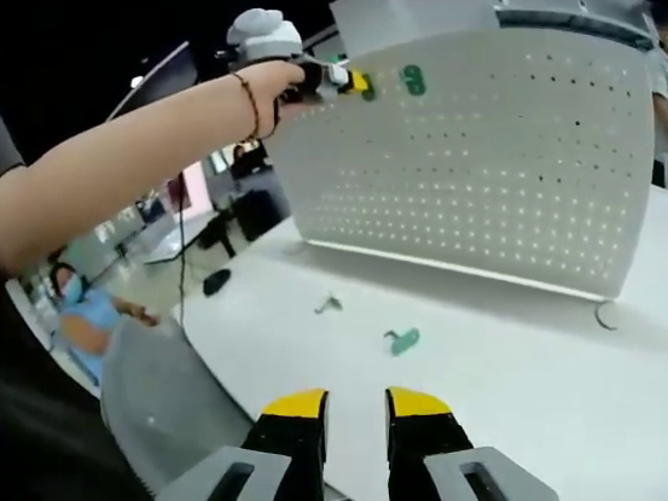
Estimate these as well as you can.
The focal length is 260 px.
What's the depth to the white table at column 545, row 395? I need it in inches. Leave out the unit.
7.0

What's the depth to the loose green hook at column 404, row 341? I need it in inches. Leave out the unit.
12.1

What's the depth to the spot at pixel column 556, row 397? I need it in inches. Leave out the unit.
6.5

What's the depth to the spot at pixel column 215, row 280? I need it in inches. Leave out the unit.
25.0

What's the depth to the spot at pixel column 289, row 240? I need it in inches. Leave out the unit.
29.0

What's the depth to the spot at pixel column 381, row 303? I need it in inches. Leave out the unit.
16.0

